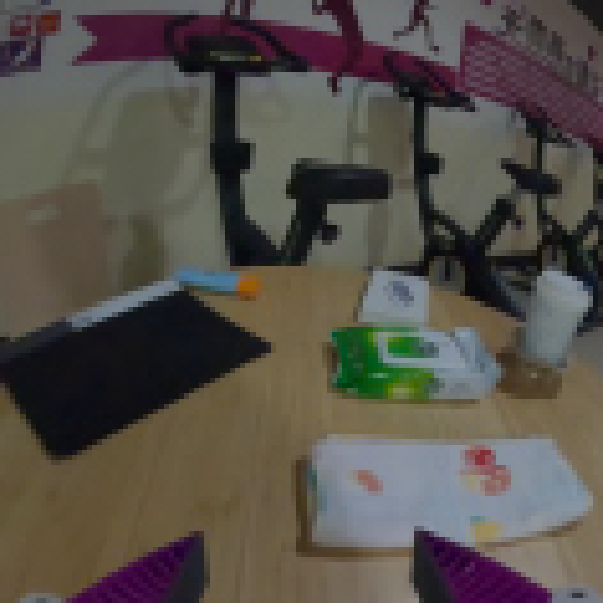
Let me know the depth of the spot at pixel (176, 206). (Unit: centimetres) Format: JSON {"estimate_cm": 206.3}
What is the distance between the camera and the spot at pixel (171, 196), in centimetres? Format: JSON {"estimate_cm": 202.4}
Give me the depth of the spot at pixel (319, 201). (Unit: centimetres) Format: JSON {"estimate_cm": 114.0}
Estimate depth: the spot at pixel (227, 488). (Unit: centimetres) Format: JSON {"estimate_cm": 38.0}
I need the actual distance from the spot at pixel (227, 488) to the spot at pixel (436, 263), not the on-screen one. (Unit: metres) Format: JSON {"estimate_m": 2.077}
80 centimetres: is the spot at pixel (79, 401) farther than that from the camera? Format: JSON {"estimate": false}
